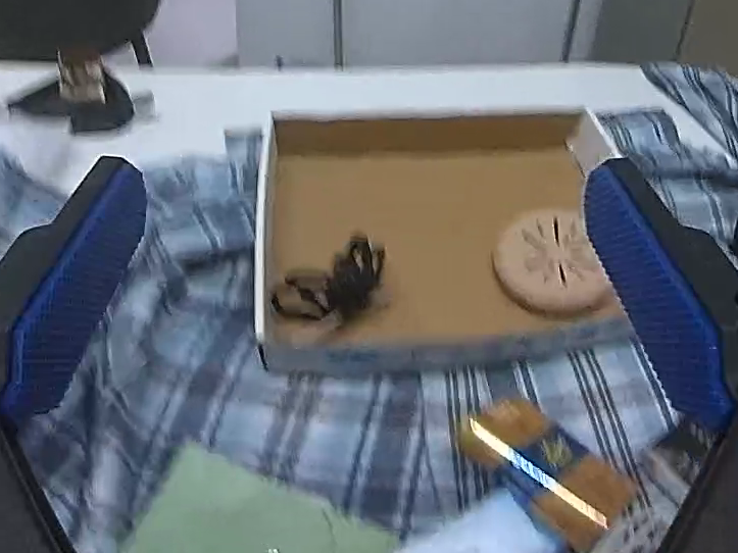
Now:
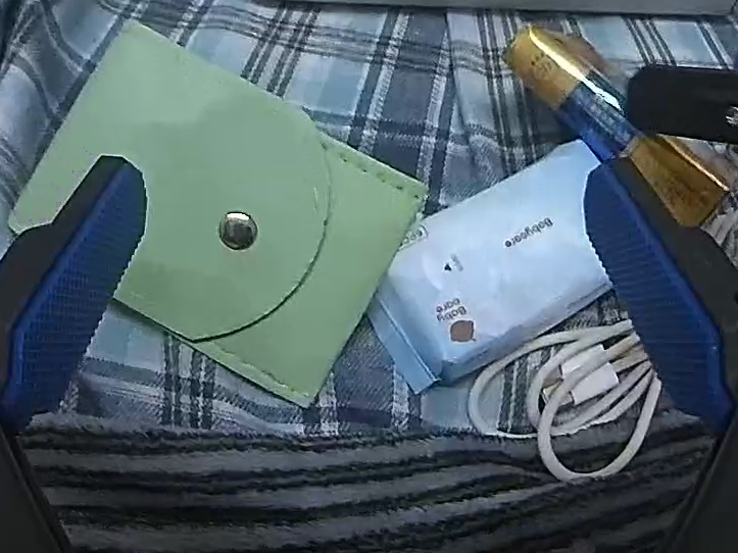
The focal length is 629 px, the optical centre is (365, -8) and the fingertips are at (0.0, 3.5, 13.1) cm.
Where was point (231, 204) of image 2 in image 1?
[268, 546]
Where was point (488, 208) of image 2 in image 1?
[440, 540]
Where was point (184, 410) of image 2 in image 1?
out of view
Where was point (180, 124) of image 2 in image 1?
[232, 506]
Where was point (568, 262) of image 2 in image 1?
out of view
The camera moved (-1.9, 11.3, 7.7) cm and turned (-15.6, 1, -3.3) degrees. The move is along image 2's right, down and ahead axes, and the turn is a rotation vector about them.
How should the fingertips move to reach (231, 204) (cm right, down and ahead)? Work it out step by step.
Same point in image 1: (268, 546)
Lens distortion: too large to triangulate
Estimated depth ≈ 15.2 cm
Right of the camera ≈ -3.4 cm
Down from the camera ≈ 5.4 cm
Offset = (right, down, depth) − fingertips = (-3.4, 5.4, 15.2) − (0.0, 3.5, 13.1) = (-3.4, 1.9, 2.1) cm
Would the fingertips close on that exact spot? no
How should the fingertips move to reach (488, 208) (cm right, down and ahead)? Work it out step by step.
Same point in image 1: (440, 540)
Lens distortion: too large to triangulate
Estimated depth ≈ 16.2 cm
Right of the camera ≈ 3.3 cm
Down from the camera ≈ 5.9 cm
Offset = (right, down, depth) − fingertips = (3.3, 5.9, 16.2) − (0.0, 3.5, 13.1) = (3.3, 2.4, 3.1) cm
Would the fingertips close on that exact spot? no
